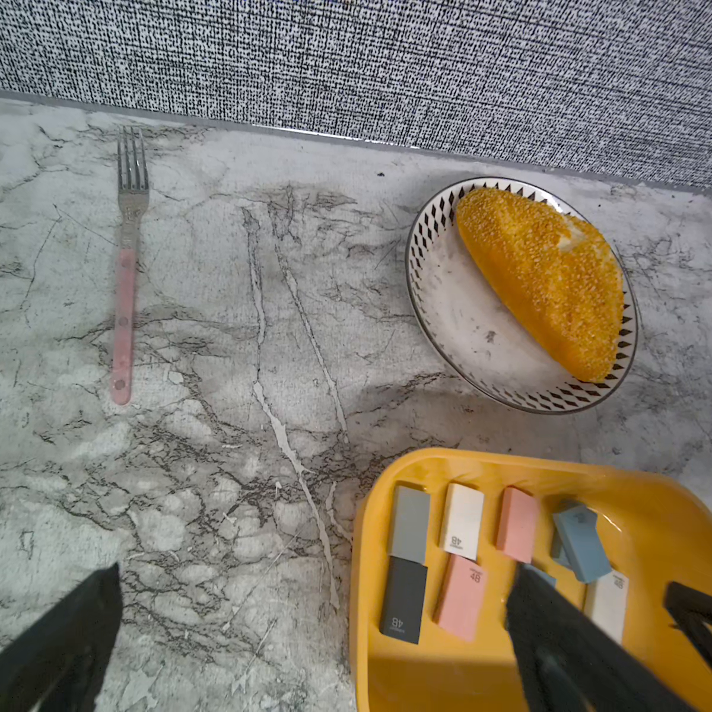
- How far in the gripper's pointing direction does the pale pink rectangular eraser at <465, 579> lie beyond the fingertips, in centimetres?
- ~11.5 cm.
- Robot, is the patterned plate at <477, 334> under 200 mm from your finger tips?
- No.
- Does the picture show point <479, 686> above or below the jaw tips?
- Below.
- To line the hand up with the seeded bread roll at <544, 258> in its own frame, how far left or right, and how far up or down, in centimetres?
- 17.3 cm right and 2.2 cm up.
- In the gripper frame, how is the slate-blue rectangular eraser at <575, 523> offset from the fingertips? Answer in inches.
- 7.7 in right, 5.5 in down and 5.8 in forward.
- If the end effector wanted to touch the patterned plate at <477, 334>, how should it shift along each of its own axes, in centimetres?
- 14.5 cm right, 4.3 cm down and 24.7 cm forward.
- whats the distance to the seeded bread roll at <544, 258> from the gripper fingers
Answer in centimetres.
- ~28.6 cm.
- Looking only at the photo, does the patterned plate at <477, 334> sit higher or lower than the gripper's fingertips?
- Higher.
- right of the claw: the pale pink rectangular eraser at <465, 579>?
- Yes.
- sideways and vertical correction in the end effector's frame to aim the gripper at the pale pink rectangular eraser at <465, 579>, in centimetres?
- 10.7 cm right and 15.4 cm down.
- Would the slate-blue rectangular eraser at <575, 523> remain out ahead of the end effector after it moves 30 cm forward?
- No.
